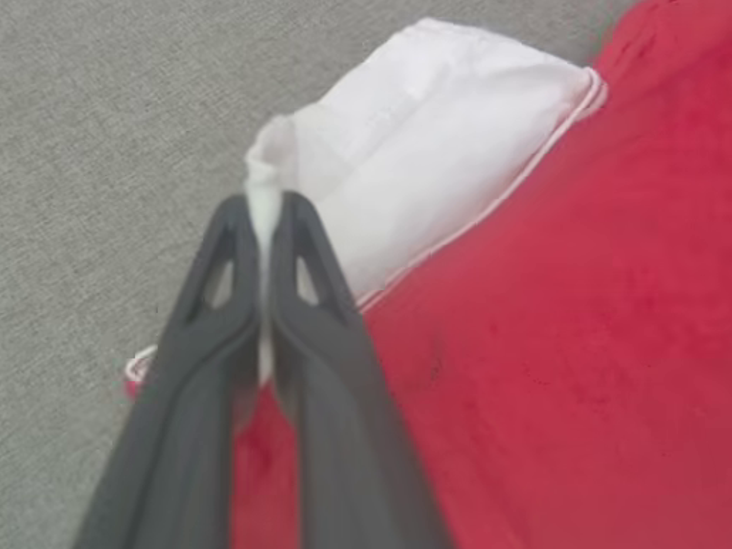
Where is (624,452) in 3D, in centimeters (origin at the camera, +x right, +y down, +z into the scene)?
(8.4, 5.7, 24.7)

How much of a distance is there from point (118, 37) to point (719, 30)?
0.28 metres

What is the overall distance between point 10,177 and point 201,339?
227 millimetres

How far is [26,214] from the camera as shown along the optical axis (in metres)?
0.26

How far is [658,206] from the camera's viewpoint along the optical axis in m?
0.28

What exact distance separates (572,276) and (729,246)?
67 millimetres

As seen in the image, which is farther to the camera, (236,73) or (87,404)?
(236,73)

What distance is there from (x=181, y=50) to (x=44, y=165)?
8.0 cm

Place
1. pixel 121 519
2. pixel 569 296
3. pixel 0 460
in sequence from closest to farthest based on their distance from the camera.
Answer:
1. pixel 121 519
2. pixel 0 460
3. pixel 569 296

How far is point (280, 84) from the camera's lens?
11.46 inches

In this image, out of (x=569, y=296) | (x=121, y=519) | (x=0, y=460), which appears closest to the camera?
(x=121, y=519)

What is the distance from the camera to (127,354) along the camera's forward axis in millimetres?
239

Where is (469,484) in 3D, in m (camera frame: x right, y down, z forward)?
(0.032, 0.064, 0.233)

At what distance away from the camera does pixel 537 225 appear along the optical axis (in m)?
0.27

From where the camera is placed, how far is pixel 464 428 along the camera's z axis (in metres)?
0.24

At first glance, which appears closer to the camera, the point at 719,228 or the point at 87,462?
the point at 87,462

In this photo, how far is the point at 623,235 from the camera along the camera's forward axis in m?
0.28

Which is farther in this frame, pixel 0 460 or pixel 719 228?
pixel 719 228

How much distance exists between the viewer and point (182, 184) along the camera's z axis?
26.7 cm

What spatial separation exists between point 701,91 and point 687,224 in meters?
0.07

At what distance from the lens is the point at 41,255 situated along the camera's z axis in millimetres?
250

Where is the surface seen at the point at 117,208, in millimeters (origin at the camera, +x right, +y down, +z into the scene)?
(-95, -25, 261)

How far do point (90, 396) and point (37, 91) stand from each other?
140mm
